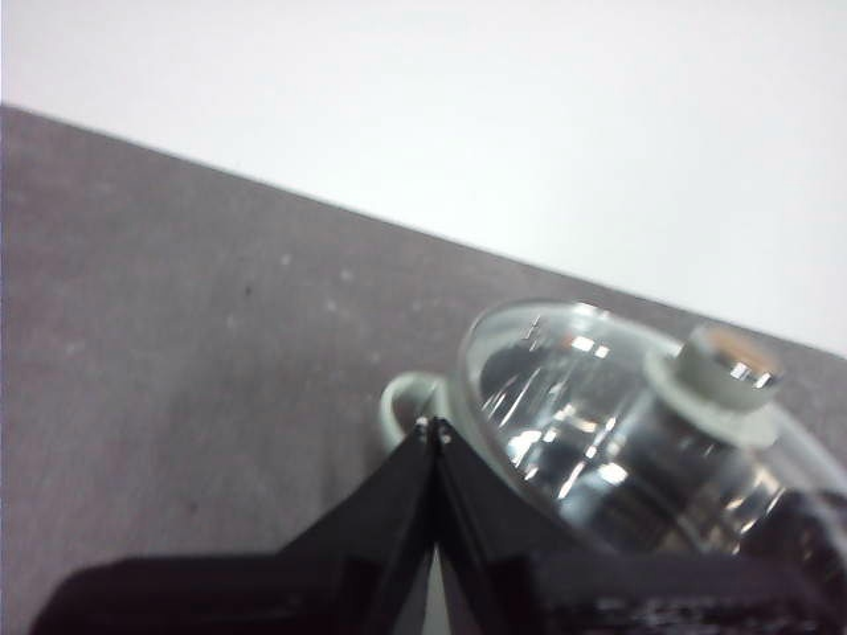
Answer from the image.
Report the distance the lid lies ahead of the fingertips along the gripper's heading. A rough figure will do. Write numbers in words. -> sixteen centimetres
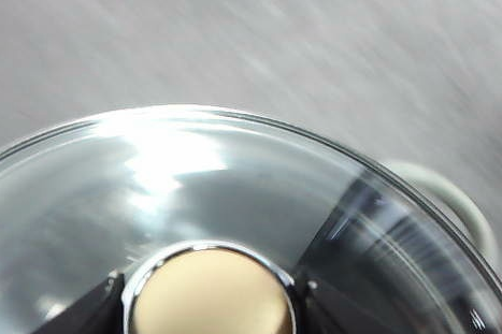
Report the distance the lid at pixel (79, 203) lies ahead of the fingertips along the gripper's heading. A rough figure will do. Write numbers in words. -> eight centimetres
